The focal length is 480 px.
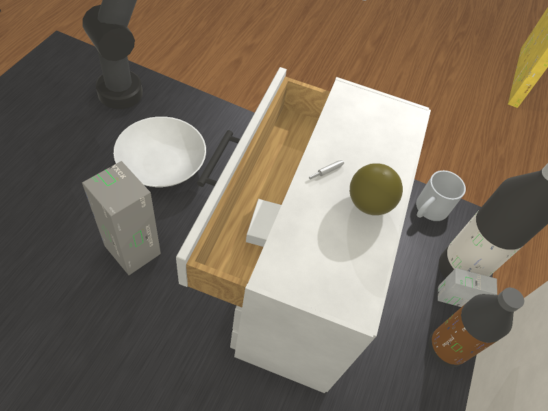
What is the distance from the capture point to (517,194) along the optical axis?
708mm

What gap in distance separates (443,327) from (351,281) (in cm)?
29.4

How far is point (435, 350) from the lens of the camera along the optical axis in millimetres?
810

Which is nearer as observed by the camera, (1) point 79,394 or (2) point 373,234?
(2) point 373,234

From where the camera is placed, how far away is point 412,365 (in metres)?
0.81

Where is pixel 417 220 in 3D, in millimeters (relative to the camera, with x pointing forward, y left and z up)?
(976, -289, -31)

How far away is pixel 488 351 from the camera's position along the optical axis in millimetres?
1273

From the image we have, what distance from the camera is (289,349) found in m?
0.67

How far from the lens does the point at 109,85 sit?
101.8 centimetres

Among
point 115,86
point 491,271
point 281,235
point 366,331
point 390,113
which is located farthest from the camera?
point 115,86

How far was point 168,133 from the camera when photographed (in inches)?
39.50

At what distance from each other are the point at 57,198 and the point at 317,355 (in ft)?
1.88

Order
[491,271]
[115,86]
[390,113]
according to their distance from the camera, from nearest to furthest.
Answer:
[390,113] → [491,271] → [115,86]

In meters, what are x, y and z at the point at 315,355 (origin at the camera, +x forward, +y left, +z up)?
(0.651, -0.056, -0.201)

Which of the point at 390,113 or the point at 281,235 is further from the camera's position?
the point at 390,113

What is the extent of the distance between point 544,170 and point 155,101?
77.5 centimetres

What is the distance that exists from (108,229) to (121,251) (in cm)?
4.5

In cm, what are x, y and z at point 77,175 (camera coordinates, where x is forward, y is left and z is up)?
(94.3, 38.1, 5.9)

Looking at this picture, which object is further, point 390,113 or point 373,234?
point 390,113

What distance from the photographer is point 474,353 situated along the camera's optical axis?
754mm

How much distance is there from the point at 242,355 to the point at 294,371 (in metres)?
0.09

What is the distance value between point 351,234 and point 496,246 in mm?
303

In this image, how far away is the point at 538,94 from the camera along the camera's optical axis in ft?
7.36
